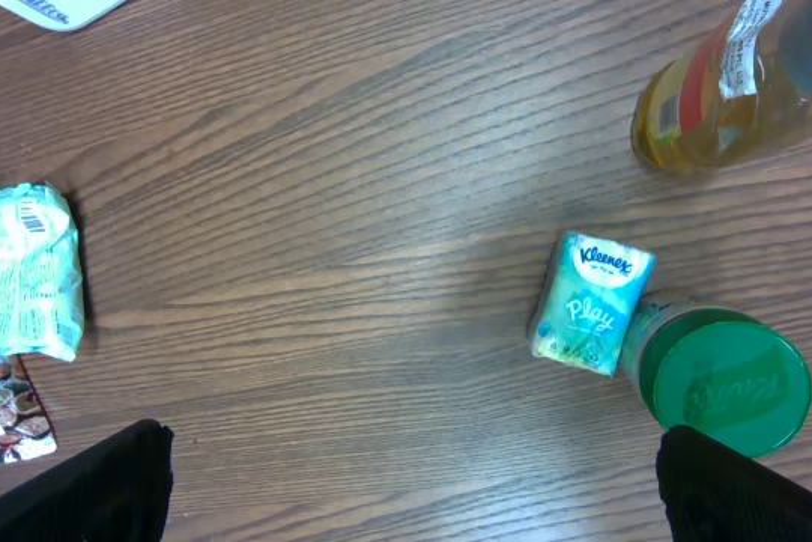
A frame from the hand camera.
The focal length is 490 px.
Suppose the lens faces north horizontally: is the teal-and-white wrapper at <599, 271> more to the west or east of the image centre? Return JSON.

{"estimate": "east"}

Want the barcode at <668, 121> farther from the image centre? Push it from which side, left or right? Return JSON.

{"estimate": "left"}

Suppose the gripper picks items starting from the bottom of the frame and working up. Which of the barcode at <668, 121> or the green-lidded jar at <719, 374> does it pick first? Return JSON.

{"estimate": "the green-lidded jar"}

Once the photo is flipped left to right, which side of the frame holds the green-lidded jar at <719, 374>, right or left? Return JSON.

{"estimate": "left"}

